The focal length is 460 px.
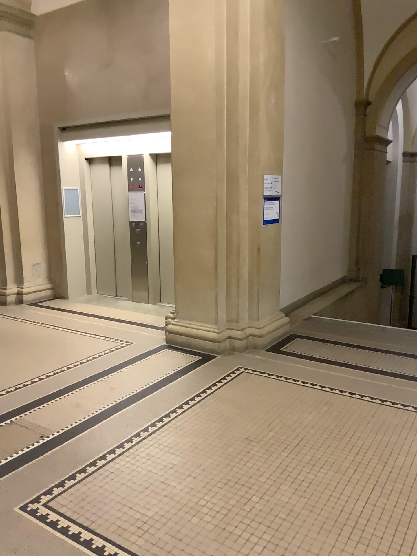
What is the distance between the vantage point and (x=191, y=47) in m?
4.48

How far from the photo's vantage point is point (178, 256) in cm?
494

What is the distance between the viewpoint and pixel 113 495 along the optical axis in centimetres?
250

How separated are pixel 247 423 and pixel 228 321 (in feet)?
5.57

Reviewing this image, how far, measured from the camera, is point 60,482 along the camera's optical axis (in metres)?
2.61

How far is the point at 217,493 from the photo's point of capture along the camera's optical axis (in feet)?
8.24

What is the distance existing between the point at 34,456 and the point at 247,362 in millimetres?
2165

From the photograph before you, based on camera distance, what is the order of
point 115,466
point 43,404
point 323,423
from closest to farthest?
point 115,466, point 323,423, point 43,404

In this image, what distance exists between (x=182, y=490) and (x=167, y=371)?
1.78 m

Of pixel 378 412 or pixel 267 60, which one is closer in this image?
pixel 378 412

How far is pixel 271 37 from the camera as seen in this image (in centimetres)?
468

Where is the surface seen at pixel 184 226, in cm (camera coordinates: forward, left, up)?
(483, 24, 48)

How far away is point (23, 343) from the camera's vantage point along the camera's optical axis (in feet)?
16.3

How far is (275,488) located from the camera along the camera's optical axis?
2539 millimetres

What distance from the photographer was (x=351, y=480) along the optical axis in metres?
2.60

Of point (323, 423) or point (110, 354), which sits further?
point (110, 354)

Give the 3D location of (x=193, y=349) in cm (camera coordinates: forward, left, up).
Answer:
(487, 15, -82)

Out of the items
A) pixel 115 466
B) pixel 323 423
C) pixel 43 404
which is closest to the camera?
pixel 115 466

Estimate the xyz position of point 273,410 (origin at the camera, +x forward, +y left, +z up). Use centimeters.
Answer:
(346, -50, -104)

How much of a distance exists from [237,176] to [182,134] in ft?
2.25

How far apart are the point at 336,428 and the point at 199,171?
2.72 m

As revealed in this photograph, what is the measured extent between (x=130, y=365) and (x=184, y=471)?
1.85 metres
